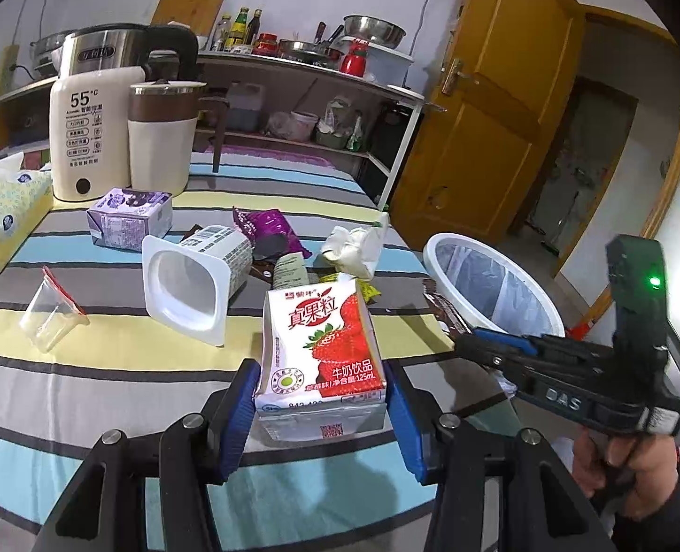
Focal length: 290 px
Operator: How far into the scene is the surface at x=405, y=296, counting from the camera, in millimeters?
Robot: That's 273 millimeters.
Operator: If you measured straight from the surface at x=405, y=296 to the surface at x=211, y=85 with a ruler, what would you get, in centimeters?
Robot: About 127 centimeters, straight-line.
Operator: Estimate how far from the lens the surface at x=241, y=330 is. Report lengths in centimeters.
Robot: The surface at x=241, y=330 sits about 18 centimeters away.
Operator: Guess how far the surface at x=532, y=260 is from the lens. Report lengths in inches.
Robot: The camera is 90 inches from the surface at x=532, y=260.
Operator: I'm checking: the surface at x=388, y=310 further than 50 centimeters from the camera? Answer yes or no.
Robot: No.
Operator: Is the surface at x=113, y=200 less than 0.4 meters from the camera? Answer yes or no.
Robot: Yes.
